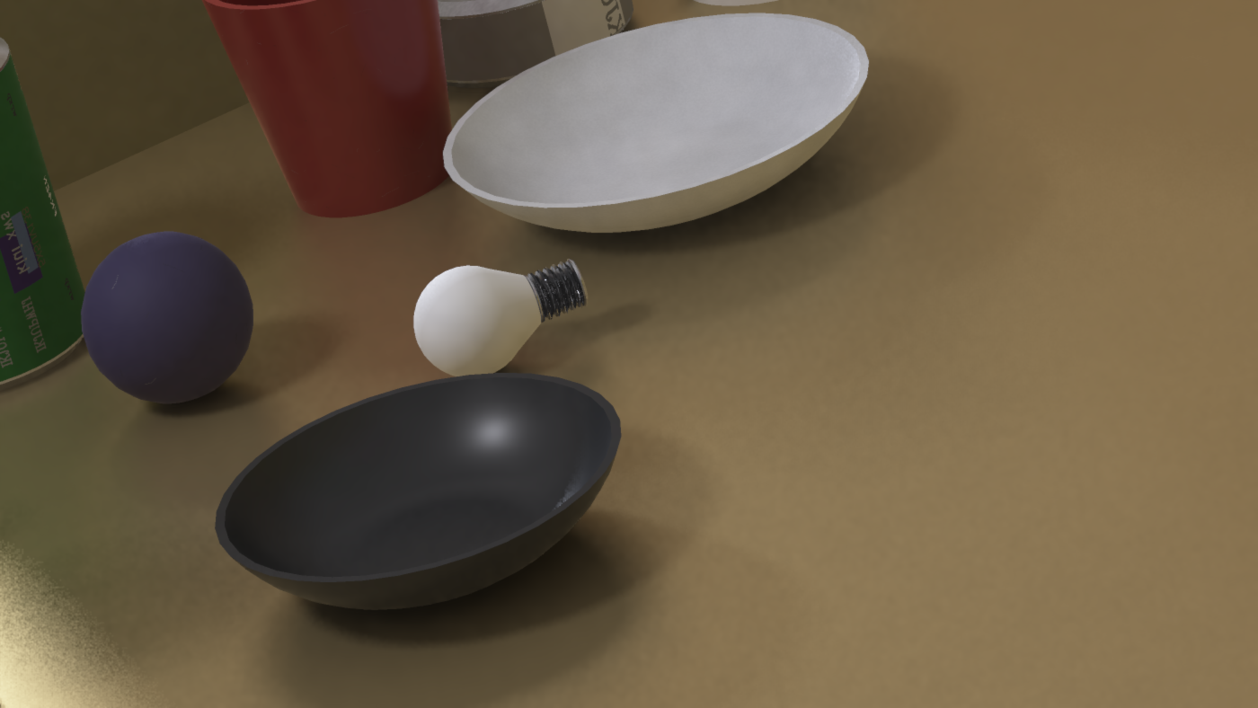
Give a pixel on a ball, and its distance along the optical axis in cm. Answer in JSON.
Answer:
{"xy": [167, 317], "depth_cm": 167.3}

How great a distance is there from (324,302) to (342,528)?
0.184m

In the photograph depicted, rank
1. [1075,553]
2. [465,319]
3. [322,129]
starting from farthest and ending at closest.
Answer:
[322,129], [465,319], [1075,553]

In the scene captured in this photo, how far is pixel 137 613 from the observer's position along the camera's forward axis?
1.578 meters

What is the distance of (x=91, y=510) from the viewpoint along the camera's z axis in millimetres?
1651

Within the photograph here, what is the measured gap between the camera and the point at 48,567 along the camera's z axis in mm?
1621

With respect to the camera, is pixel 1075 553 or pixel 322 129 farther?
pixel 322 129

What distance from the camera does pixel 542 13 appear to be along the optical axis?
187.4cm

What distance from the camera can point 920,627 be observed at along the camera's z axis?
1457 mm

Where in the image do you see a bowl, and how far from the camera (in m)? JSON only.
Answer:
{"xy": [421, 490], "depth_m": 1.596}

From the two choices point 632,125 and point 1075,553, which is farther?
point 632,125

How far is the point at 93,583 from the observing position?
5.262 feet

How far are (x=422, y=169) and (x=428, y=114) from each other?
0.020 m

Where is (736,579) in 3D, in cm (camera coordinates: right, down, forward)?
(3.1, 6.6, 150.7)

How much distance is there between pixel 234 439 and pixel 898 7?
0.336 metres

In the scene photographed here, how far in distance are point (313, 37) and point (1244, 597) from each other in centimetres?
47.6

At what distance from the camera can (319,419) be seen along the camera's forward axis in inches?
63.16

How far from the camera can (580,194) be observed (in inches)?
69.85

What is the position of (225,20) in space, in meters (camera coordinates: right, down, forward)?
(-0.140, -0.116, 1.784)
